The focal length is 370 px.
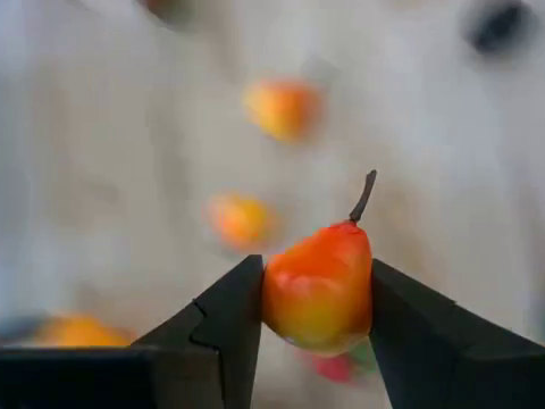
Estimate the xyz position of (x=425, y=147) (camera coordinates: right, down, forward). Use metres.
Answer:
(0.079, -0.029, 0.187)

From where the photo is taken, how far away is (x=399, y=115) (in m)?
0.19

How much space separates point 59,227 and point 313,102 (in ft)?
0.70

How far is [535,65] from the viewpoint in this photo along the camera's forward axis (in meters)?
0.17

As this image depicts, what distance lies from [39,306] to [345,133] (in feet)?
0.88

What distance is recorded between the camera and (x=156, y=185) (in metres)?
0.25

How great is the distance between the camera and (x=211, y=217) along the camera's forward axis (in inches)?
9.17

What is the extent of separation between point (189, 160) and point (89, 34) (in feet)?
0.44

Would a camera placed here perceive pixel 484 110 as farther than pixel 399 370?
Yes

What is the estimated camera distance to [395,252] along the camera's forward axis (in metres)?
0.19

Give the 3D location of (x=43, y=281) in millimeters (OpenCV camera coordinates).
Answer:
(-178, 60, 287)

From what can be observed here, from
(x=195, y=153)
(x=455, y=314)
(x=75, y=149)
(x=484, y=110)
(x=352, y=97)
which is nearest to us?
(x=455, y=314)

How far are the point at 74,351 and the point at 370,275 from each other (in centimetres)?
7.3

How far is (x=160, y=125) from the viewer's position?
0.25m

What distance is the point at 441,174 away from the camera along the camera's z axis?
0.604 ft

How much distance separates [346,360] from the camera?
0.18 meters

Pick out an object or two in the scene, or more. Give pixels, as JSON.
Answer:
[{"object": "thin dark stem", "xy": [366, 197]}]

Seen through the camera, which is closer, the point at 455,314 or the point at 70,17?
the point at 455,314
